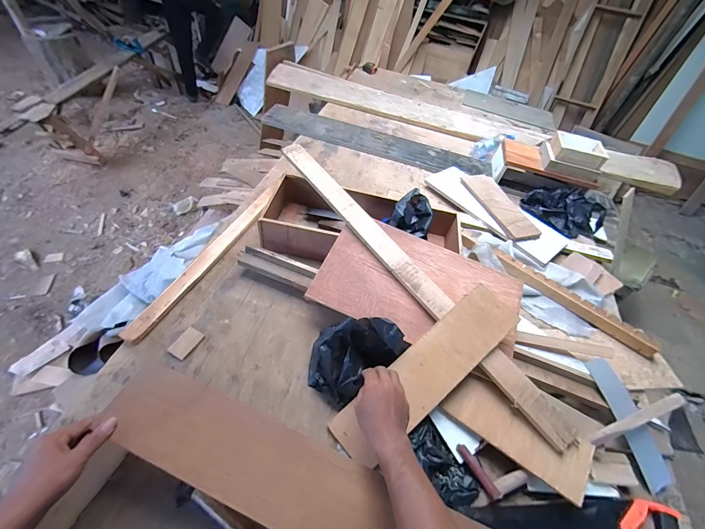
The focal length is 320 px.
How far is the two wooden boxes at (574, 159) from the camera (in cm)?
120.5
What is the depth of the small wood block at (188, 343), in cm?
70.4
